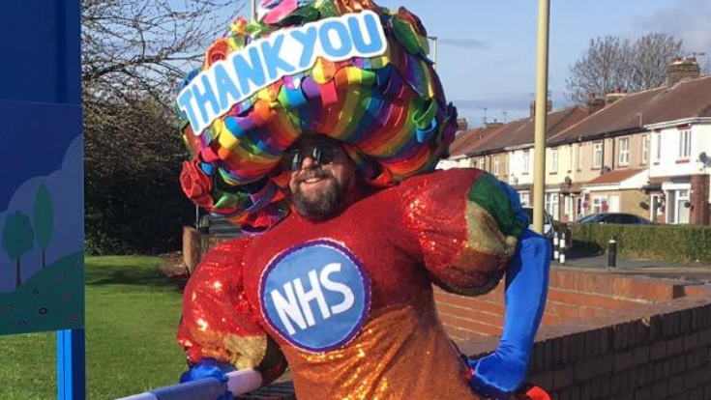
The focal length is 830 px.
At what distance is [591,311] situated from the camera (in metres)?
5.38

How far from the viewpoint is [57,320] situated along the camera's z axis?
6.93ft

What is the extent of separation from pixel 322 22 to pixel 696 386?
146 inches

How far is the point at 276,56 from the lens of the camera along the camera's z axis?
6.19ft

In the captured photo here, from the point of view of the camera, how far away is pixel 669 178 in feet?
110

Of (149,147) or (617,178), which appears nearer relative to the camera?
(149,147)

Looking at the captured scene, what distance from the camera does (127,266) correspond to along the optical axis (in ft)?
52.4

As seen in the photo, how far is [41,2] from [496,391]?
152 centimetres

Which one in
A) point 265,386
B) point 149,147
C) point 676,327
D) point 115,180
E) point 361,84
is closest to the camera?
point 361,84

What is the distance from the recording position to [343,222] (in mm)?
2023

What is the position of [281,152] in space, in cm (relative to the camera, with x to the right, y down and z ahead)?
(-18, -12, 205)

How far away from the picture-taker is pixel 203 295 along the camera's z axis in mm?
2123

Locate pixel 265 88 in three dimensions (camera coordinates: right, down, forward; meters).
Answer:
(-0.20, -0.25, 1.89)

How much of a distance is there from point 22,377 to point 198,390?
4.49 metres

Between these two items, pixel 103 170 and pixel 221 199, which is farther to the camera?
pixel 103 170

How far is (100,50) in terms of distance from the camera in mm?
10727

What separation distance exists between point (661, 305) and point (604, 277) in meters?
0.83

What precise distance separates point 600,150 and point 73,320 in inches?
1564

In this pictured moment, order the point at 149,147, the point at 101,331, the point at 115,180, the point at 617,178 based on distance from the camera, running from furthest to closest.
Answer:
1. the point at 617,178
2. the point at 115,180
3. the point at 149,147
4. the point at 101,331

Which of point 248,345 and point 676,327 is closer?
point 248,345

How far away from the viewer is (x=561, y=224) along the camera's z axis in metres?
22.3

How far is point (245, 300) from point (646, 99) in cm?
3951

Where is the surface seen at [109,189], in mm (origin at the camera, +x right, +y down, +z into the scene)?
(-5969, -247, 20203)
